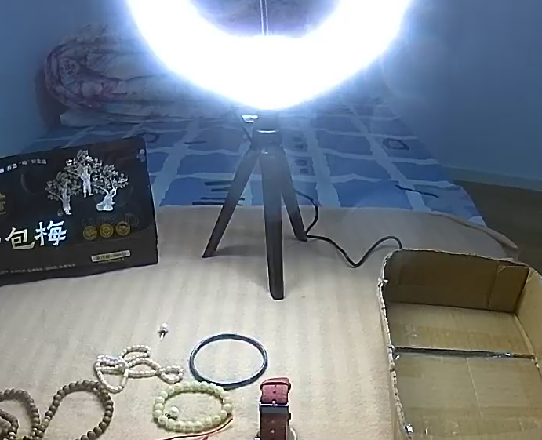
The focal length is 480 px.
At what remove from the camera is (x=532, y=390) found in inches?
14.82

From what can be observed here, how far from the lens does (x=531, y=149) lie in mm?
1791

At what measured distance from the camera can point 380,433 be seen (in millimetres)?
344

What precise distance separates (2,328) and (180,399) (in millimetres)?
231

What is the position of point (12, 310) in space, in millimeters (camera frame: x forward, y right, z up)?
(481, -291, -92)

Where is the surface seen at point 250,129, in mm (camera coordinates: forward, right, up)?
(516, -21, 98)

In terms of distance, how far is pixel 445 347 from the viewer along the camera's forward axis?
0.43 metres

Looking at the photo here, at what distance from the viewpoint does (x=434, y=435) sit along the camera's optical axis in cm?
33.2

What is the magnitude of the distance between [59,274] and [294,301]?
0.948 ft

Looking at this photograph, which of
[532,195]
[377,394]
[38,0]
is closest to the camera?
[377,394]

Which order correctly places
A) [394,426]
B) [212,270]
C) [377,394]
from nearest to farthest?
[394,426], [377,394], [212,270]

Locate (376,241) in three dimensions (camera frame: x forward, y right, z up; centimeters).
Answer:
(61.1, 13.6, -2.6)

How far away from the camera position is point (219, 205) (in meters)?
0.72

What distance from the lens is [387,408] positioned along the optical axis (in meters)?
0.37

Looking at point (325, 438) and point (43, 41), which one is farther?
point (43, 41)

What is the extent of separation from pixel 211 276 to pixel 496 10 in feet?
5.35

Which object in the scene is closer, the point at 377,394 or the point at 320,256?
the point at 377,394

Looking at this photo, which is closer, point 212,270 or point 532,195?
point 212,270

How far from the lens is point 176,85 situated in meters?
1.23

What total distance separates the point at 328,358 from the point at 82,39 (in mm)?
1085

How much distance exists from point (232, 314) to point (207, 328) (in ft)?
0.11

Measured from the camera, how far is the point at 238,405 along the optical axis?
372 mm

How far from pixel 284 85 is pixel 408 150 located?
69.2 centimetres
